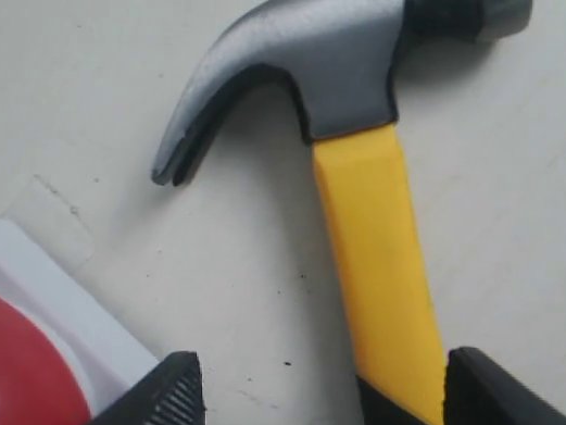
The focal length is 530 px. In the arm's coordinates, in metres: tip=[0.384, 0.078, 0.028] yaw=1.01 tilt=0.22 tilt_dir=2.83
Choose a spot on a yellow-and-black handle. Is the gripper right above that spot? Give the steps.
Yellow-and-black handle: pixel (365, 251)
Spot straight below the gripper: (329, 327)
Offset right in the picture ~ 0.009 m
Offset up in the picture ~ 0.028 m
Picture right, in the arm's axes = (cos(yaw), sin(yaw)) = (cos(1.01), sin(1.01)) = (0.532, 0.847)
Picture up, in the arm's axes = (-sin(yaw), cos(yaw)) = (-0.847, 0.532)
Move = offset right * picture right + offset up * picture up = 0.009 * (0.532, 0.847) + 0.028 * (-0.847, 0.532) = (-0.019, 0.023) m
Target = tip + move = (0.384, 0.078) + (-0.019, 0.023) = (0.365, 0.101) m
Distance to move = sqrt((-0.019)**2 + 0.023**2) = 0.030 m
Lined up (within 0.02 m)? 0.030 >= 0.02, so no
